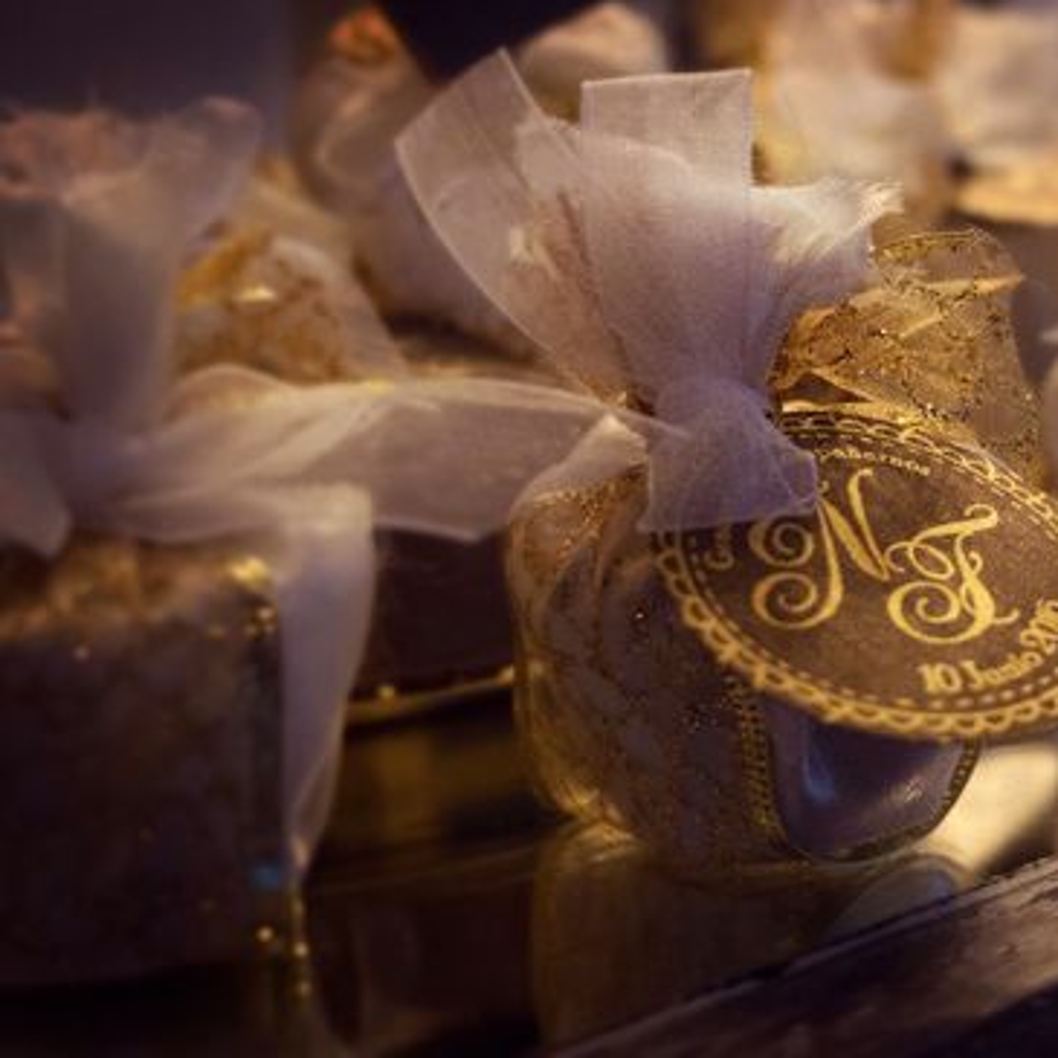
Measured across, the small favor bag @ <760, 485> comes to 3 in.
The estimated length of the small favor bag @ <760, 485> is 4 in.
